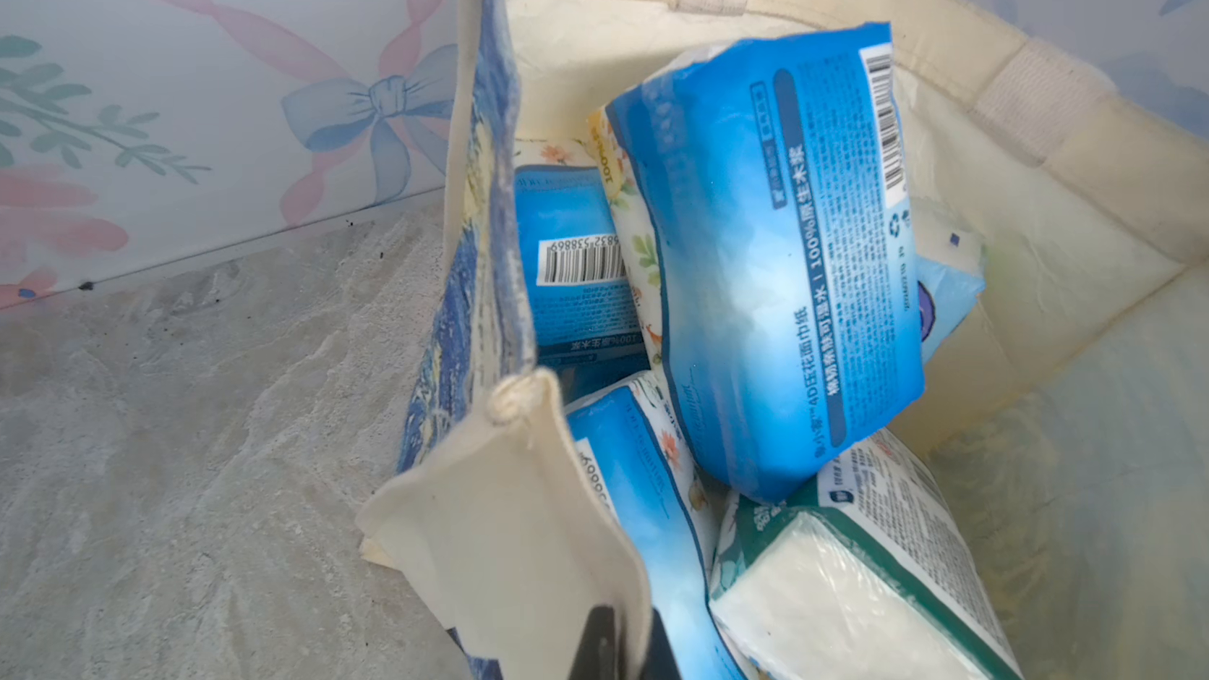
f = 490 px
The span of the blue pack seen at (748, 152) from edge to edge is 9.2 cm.
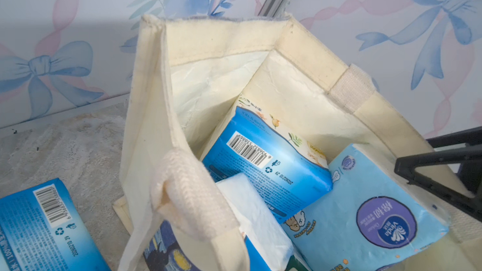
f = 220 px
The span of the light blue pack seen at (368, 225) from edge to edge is 13.1 cm.
